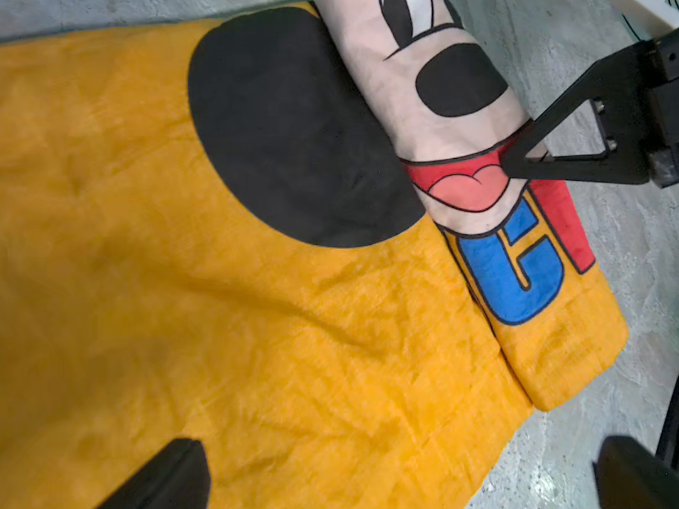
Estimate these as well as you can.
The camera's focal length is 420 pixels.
1. Guess how far the pillowcase located at (68, 225) is from the lens.
Options: 0.094 meters | 0.190 meters
0.190 meters
2. The surface at (493, 187) or the surface at (67, 88): which one is farther away from the camera?
Options: the surface at (493, 187) | the surface at (67, 88)
the surface at (493, 187)
3. Give me the range from the camera to the surface at (212, 496).
Options: 0.558 meters | 0.190 meters | 0.325 meters | 0.957 meters
0.190 meters
